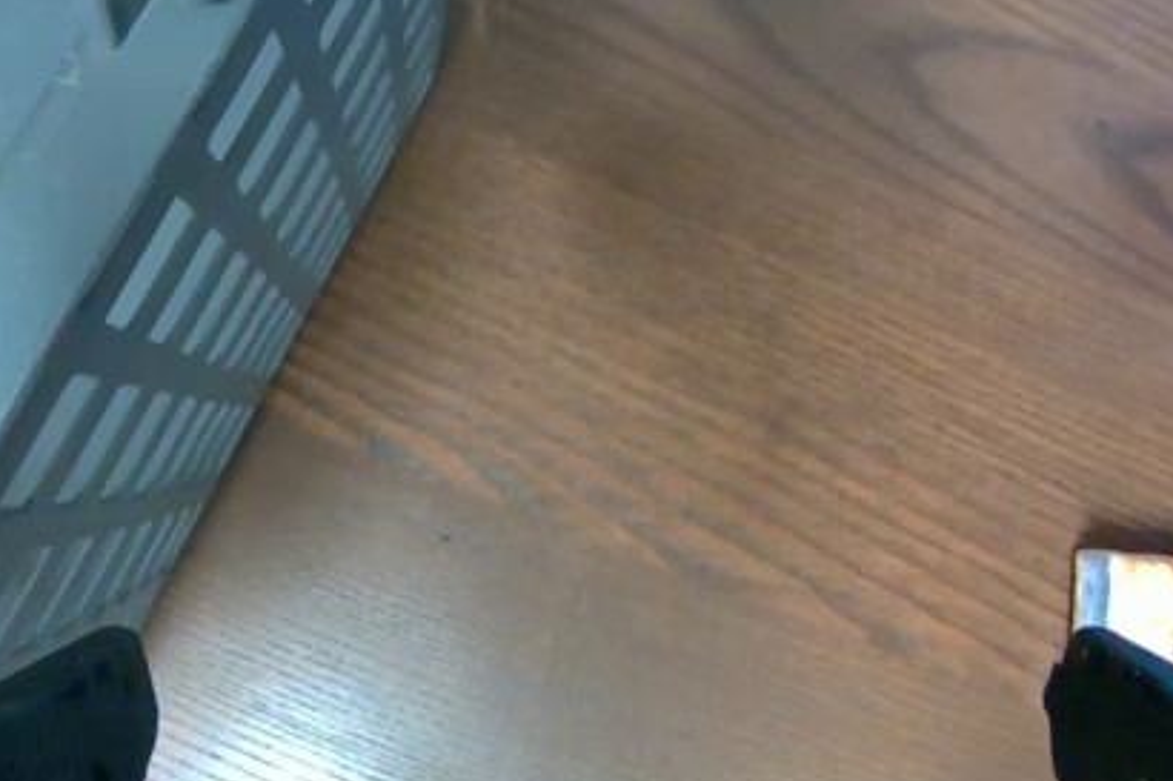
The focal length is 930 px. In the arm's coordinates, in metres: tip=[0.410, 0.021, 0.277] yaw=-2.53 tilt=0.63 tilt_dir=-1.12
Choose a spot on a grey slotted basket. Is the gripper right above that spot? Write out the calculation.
Grey slotted basket: at (61, 536)
Going straight down, the gripper lands at: (505, 555)
Error right in the picture: about -0.097 m
Error up in the picture: about 0.011 m
Picture right, in the arm's axes = (cos(yaw), sin(yaw)) = (cos(-2.53), sin(-2.53)) = (-0.819, -0.574)
Picture up, in the arm's axes = (-sin(yaw), cos(yaw)) = (0.574, -0.819)
Move = error right * picture right + error up * picture up = -0.097 * (-0.819, -0.574) + 0.011 * (0.574, -0.819) = (0.086, 0.047) m
New position = tip + move = (0.410, 0.021) + (0.086, 0.047) = (0.496, 0.068) m
Length of the move = sqrt(0.086^2 + 0.047^2) = 0.098 m
Lined up (within 0.02 m)? 0.098 >= 0.02, so no
